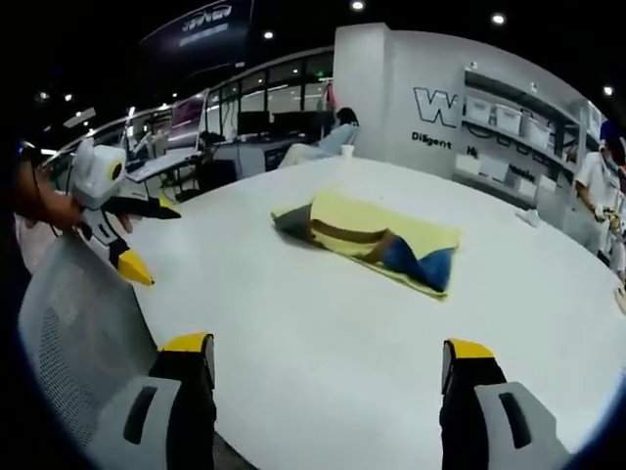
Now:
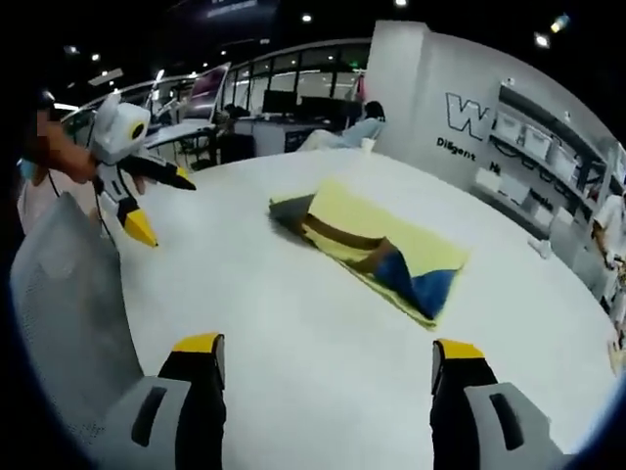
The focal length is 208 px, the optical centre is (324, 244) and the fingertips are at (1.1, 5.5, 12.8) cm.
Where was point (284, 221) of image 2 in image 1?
[289, 231]
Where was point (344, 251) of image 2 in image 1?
[353, 247]
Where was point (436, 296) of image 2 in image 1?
[442, 271]
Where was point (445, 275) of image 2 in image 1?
[446, 253]
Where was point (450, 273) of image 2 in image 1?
[449, 251]
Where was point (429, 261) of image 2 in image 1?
[430, 243]
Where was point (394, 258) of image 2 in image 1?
[399, 245]
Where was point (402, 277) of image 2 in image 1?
[409, 260]
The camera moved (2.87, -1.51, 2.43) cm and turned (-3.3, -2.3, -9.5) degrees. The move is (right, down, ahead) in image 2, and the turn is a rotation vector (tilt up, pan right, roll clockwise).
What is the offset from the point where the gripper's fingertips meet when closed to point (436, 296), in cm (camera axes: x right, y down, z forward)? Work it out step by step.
Same point in image 1: (442, 271)
Lens distortion: noticeable, but triangulation still works here
With the camera's turn undone = (442, 271) rotated by (3.3, 2.3, 9.5) degrees = (447, 279)
Disparity in y = 279 - 296 = -17 px
Pixels from centre = 279 - 244 = 35 px
Depth = (focal length * move down - pixels from centre * move ahead) / disparity = (208 * (-1.51) - 35 * 2.43) / (-17) = (-314.08 - 85.05) / (-17) = -399.13 / (-17) = 23.5 cm
Right of the camera ~ 14.5 cm
Down from the camera ~ 6.7 cm
From the fingertips = (right, down, depth) - fingertips = (14.5, 6.7, 23.5) - (1.1, 5.5, 12.8) = (13.4, 1.2, 10.7) cm
If I closed now, would that point be between the fingertips? no
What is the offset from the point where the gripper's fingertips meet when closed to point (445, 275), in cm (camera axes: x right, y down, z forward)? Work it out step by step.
Same point in image 1: (446, 253)
Lens distortion: noticeable, but triangulation still works here
With the camera's turn undone = (446, 253) rotated by (3.3, 2.3, 9.5) degrees = (455, 262)
Disparity in y = 262 - 275 = -13 px
Pixels from centre = 262 - 244 = 18 px
Depth = (focal length * move down - pixels from centre * move ahead) / disparity = (208 * (-1.51) - 18 * 2.43) / (-13) = (-314.08 - 43.74) / (-13) = -357.82 / (-13) = 27.5 cm
Right of the camera ~ 18.4 cm
Down from the camera ~ 4.7 cm
From the fingertips = (right, down, depth) - fingertips = (18.4, 4.7, 27.5) - (1.1, 5.5, 12.8) = (17.3, -0.8, 14.7) cm
If I closed now, would that point be between the fingertips? no
